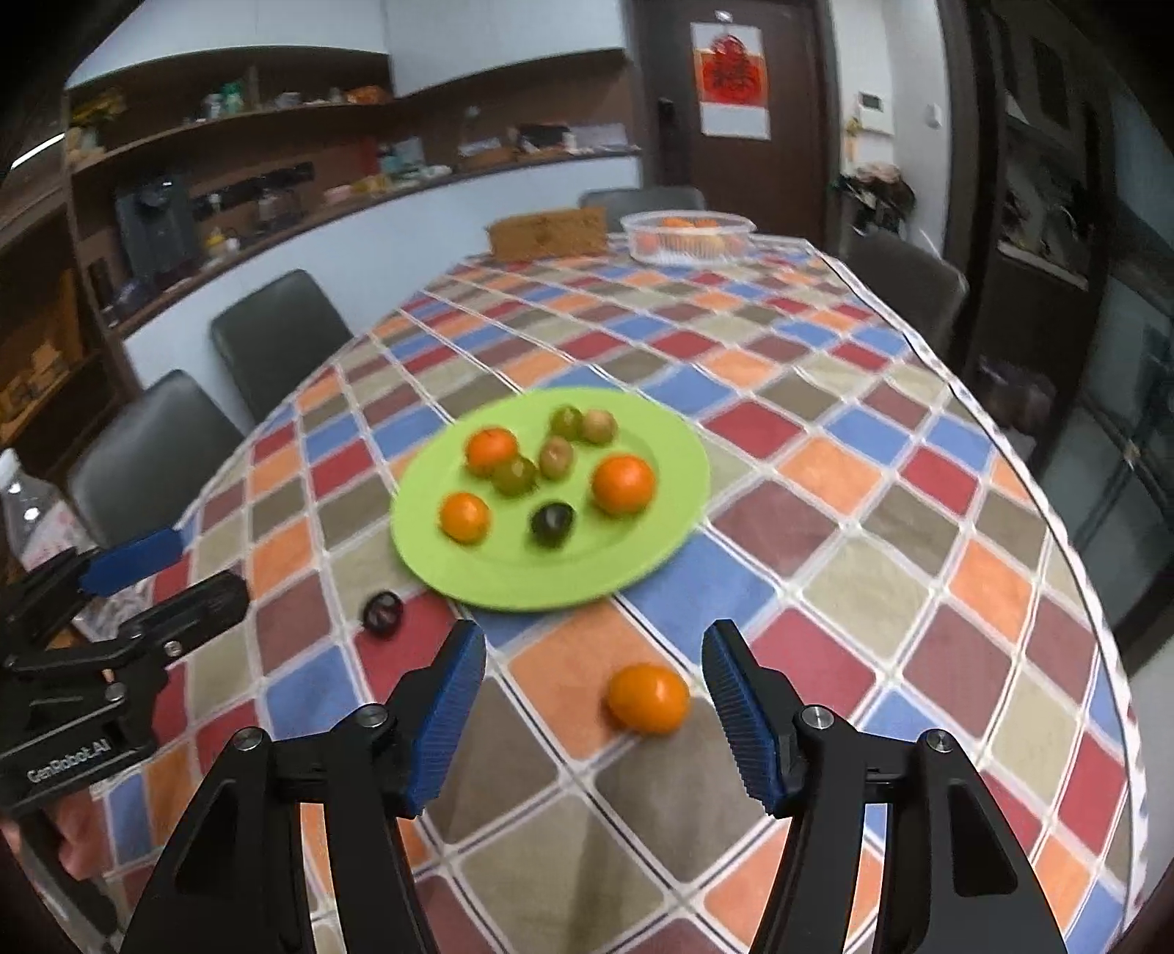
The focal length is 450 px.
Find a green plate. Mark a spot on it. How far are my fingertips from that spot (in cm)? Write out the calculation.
Where the fingertips would meet: at (598, 630), depth: about 12.9 cm
Green plate: at (605, 555), depth: about 25.7 cm
Forward = object depth - fingertip depth = 25.7 - 12.9 = 12.8 cm
Right of the fingertips: about 0.5 cm
Down from the fingertips: about -0.8 cm
Distance = sqrt(forward^2 + right^2 + down^2) = sqrt(12.8^2 + 0.5^2 + (-0.8)^2) = 12.8 cm
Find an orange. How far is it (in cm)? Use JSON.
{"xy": [646, 697], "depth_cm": 18.2}
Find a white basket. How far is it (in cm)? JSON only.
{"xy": [654, 243], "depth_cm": 74.7}
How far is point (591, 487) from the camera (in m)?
0.283
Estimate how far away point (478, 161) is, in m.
1.574
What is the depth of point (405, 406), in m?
0.447
